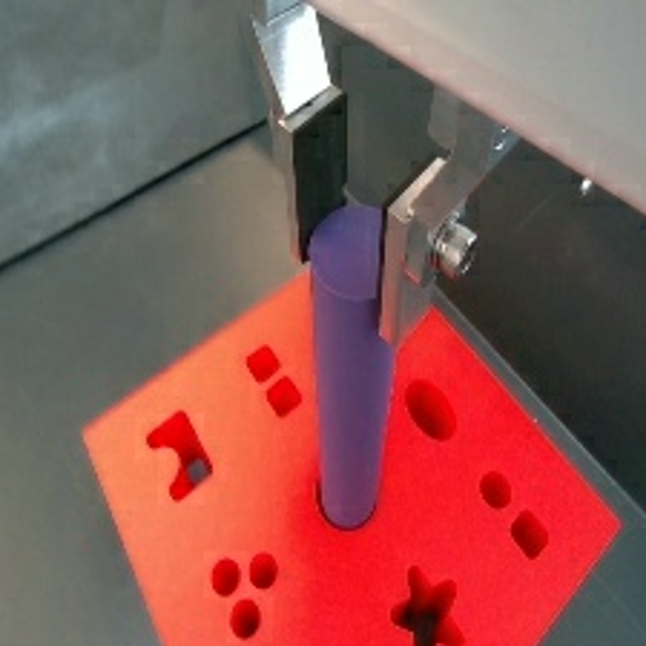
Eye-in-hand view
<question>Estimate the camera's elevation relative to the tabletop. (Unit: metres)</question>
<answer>It's 0.291 m up.</answer>
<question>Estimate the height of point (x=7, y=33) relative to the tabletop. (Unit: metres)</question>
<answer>It's 0.092 m up.</answer>
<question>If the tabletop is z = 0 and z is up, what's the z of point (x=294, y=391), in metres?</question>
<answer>It's 0.044 m up.</answer>
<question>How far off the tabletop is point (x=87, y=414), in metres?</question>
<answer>It's 0.000 m up.</answer>
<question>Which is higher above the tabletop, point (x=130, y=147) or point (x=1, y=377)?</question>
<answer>Point (x=130, y=147) is higher.</answer>
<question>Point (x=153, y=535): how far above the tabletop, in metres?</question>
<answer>It's 0.049 m up.</answer>
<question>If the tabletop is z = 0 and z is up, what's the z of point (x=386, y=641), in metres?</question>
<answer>It's 0.049 m up.</answer>
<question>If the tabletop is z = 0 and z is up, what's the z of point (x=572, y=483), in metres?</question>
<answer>It's 0.049 m up.</answer>
